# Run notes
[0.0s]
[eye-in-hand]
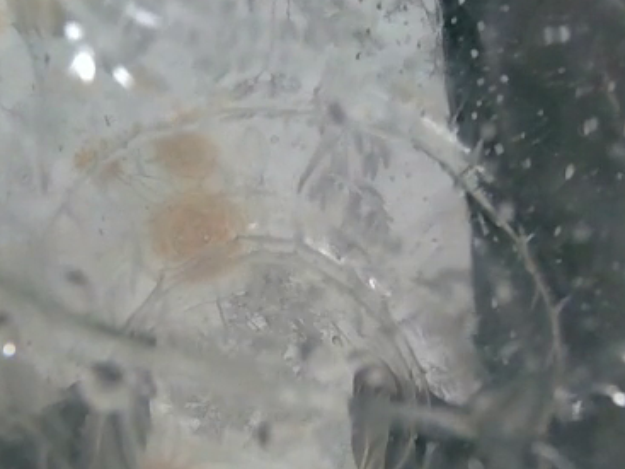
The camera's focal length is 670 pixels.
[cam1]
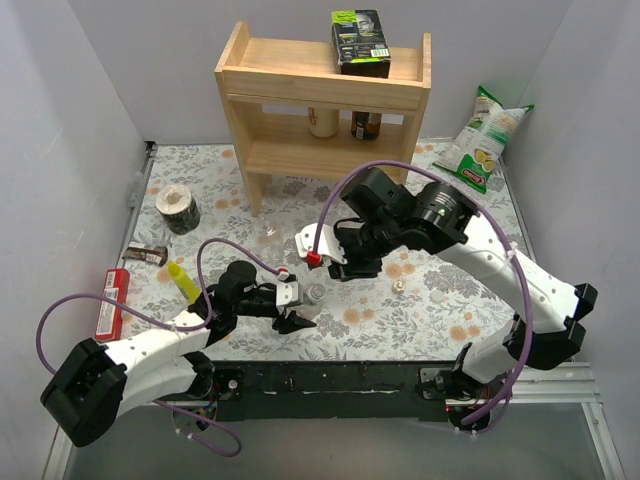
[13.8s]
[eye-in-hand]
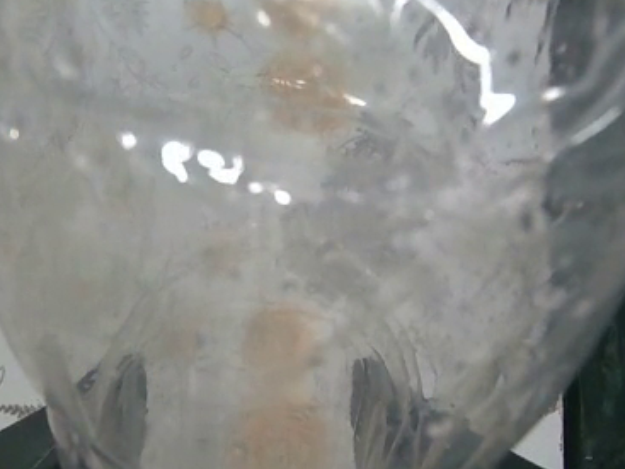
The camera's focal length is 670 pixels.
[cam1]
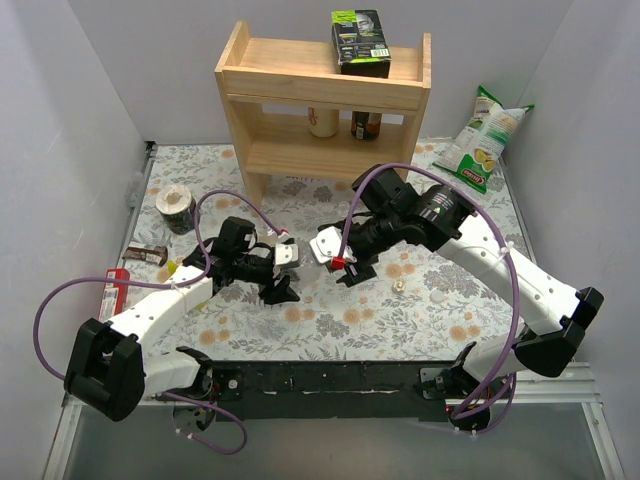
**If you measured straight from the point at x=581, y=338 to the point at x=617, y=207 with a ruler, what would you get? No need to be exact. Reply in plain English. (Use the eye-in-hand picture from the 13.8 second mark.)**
Best guess: 6 cm.

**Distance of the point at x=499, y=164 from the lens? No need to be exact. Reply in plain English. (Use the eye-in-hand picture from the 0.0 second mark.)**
About 29 cm.

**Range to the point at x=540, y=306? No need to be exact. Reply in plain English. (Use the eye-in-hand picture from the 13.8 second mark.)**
27 cm, roughly.

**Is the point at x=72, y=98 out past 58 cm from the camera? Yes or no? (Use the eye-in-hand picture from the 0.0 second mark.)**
No.

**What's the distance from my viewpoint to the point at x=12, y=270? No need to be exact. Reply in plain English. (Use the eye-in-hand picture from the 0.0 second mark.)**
That's 25 cm.

